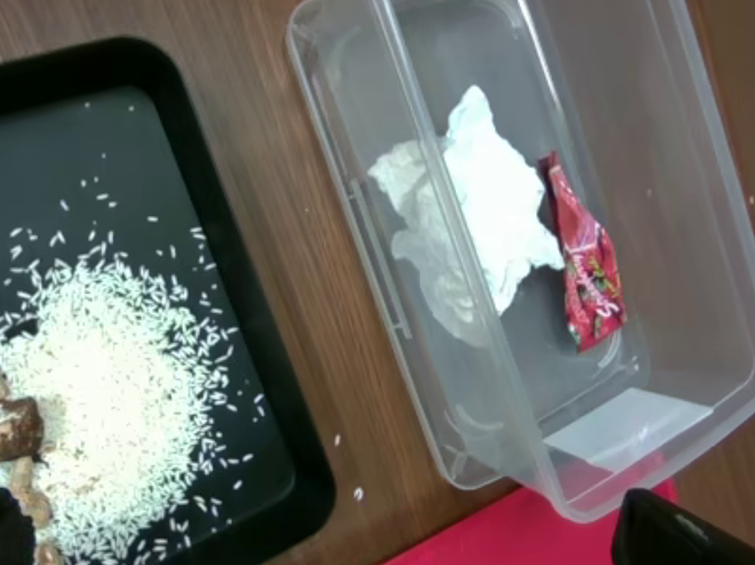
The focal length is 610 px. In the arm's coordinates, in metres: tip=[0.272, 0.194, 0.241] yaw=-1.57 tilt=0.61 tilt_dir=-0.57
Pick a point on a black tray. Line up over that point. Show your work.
Black tray: pixel (64, 125)
Going straight down, the gripper lands at: (157, 384)
Gap right in the picture ≈ -0.051 m
Gap up in the picture ≈ 0.137 m
Picture right, in the arm's axes = (cos(yaw), sin(yaw)) = (cos(-1.57), sin(-1.57)) = (0.001, -1.000)
Picture up, in the arm's axes = (-sin(yaw), cos(yaw)) = (1.000, 0.001)
Move = gap right · picture right + gap up · picture up = -0.051 · (0.001, -1.000) + 0.137 · (1.000, 0.001) = (0.137, 0.051) m
Target = tip + move = (0.272, 0.194) + (0.137, 0.051) = (0.409, 0.245) m
Distance to move = √(0.137² + 0.051²) = 0.146 m
Lined up to begin with (within 0.02 m)? 0.146 ≥ 0.02, so no
